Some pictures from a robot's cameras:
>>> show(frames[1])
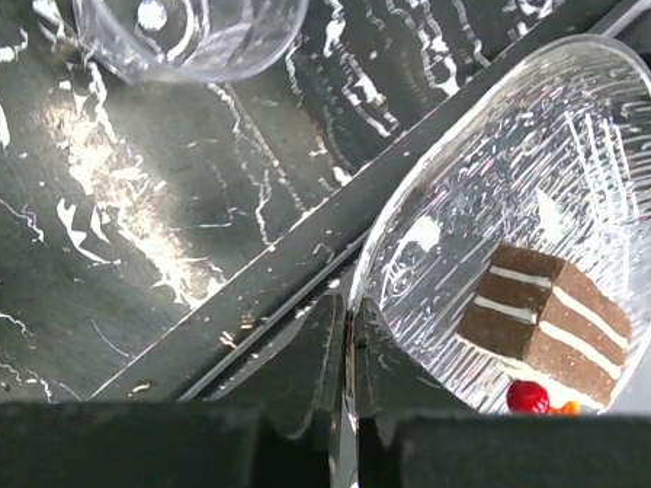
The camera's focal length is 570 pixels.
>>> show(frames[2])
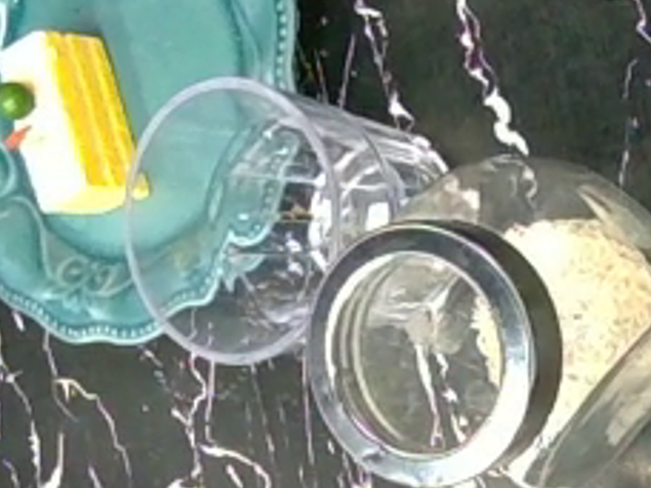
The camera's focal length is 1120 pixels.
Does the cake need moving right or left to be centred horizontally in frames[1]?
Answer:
left
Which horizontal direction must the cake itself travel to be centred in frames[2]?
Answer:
right
